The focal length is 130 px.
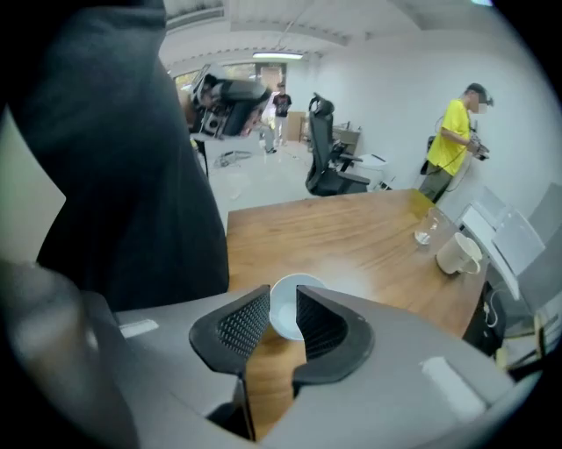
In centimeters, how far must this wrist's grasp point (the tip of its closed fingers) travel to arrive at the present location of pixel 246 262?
19.0

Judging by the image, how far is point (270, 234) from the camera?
334 mm

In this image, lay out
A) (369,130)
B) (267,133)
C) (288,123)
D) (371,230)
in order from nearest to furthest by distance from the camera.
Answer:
(371,230) < (369,130) < (267,133) < (288,123)

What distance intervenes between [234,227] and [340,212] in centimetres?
32.3

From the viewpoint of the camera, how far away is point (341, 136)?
2.252 m

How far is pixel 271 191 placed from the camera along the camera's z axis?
189.8cm

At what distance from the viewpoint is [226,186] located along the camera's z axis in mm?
2017

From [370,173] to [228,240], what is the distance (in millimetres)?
2181

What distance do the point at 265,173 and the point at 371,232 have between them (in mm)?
2237

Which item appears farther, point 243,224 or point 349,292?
point 243,224

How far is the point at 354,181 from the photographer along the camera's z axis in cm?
81.2

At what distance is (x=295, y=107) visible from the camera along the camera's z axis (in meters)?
3.401

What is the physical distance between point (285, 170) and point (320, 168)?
1.495 metres

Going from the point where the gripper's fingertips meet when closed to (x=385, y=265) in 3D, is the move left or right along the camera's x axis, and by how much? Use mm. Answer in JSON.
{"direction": "right", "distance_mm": 255}

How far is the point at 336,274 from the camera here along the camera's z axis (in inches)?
10.15

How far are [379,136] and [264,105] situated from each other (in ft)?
8.682

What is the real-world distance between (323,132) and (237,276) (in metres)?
1.220

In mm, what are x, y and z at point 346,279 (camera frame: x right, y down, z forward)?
(133, 123, 249)

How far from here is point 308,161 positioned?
2681 mm

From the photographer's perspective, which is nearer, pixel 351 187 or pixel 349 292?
pixel 349 292

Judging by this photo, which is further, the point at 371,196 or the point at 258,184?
the point at 258,184

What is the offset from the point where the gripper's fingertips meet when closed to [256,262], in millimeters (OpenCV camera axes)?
(-51, 38, 171)

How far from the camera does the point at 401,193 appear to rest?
0.515 meters

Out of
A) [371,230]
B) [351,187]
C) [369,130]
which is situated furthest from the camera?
[369,130]

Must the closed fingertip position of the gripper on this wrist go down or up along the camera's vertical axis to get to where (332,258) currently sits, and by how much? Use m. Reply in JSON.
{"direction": "down", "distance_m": 0.033}

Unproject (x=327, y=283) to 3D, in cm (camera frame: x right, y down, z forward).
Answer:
(8.9, 12.7, 24.5)

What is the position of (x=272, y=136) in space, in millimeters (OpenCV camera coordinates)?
(-255, -2046, 2856)
